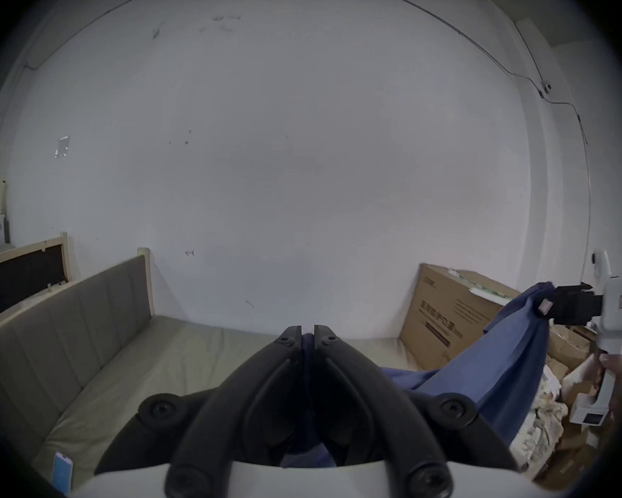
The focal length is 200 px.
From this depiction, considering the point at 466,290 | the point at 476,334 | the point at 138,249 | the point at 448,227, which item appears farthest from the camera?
the point at 448,227

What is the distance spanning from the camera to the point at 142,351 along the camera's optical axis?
0.607m

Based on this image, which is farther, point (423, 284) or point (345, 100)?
point (423, 284)

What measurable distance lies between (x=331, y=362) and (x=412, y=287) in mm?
1189

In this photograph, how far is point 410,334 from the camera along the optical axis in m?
1.048

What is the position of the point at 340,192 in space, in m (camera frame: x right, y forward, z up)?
(0.141, 0.929, 0.268)

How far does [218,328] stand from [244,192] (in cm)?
71.6

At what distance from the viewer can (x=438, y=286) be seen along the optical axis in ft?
2.964

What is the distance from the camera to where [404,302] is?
3.623ft

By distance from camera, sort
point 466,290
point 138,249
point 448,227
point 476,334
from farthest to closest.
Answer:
point 448,227 > point 138,249 > point 466,290 > point 476,334

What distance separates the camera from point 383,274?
3.426 feet

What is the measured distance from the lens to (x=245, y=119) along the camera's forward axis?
801mm

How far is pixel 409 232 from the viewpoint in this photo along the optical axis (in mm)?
1017

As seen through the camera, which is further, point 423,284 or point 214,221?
point 423,284

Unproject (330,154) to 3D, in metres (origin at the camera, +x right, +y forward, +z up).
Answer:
(0.092, 0.887, 0.441)

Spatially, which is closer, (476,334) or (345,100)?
(476,334)

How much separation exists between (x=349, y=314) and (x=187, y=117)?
1353mm

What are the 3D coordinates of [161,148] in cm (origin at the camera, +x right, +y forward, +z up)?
(-76.0, 76.3, 51.0)

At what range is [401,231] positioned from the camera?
100.9 cm

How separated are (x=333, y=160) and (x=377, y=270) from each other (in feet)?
1.973

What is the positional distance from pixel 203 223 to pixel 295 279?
0.524 metres

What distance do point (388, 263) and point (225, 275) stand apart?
0.842 metres

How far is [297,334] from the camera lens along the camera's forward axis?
0.099 m
